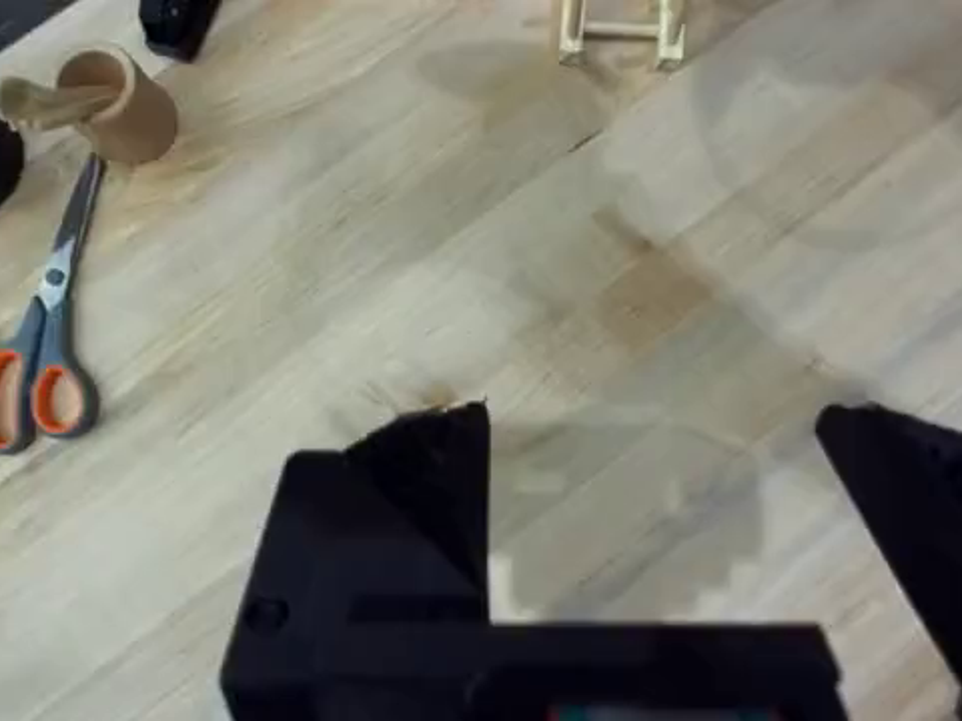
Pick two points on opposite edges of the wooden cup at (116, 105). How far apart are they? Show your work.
Physical span ≈ 5.2 cm
Opposite edges: (87, 135), (145, 77)
Apparent span = sqrt((145 - 87)^2 + (135 - 77)^2) = 82 px
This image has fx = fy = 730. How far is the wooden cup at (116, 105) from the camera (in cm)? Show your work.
Depth = focal length * physical span / apparent span = 730 * 5.2 / 82 = 46.3 cm
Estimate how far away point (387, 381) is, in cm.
47.9
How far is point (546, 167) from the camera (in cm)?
49.8
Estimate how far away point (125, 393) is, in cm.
48.6
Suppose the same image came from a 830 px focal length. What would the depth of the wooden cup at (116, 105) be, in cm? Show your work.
Depth = focal length * physical span / apparent span = 830 * 5.2 / 82 = 52.6 cm
